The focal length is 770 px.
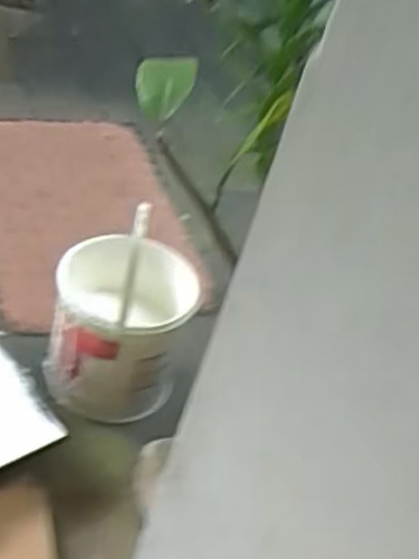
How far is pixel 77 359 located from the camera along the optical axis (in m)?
0.98

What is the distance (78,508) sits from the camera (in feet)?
3.09

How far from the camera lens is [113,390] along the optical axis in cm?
100.4

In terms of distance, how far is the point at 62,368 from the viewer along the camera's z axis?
1.01 m

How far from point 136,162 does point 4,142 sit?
0.859ft

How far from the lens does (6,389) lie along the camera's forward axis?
37.83 inches

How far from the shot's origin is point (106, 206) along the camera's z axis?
1.41 m

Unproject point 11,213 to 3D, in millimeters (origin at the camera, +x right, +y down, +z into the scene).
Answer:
(-342, -114, 1295)

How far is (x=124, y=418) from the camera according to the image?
1039 millimetres

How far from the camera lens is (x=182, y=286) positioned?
1.07m

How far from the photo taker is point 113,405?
1023 mm

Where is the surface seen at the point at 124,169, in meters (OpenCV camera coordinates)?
(-0.164, -0.206, 1.448)

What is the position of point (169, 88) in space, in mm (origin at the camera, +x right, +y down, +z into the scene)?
(-33, -147, 602)
